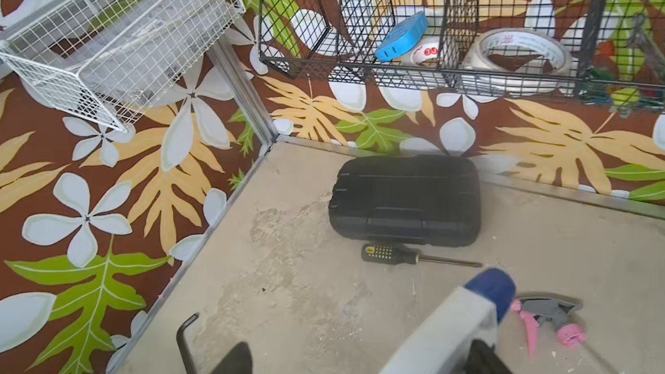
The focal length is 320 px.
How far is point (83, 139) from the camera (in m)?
0.49
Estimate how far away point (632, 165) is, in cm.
48.7
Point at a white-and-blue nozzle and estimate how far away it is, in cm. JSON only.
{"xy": [436, 362], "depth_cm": 7.8}
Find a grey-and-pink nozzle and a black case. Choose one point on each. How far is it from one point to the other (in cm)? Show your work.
Grey-and-pink nozzle: pixel (548, 310), depth ≈ 43.1 cm
Black case: pixel (403, 200), depth ≈ 52.5 cm
Offset in the image plane ≈ 22.2 cm
Depth offset = 52.5 − 43.1 = 9.4 cm
Total distance = √(offset in the image plane² + depth offset²) = √(22.2² + 9.4²) = 24.1 cm
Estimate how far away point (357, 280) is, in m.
0.54
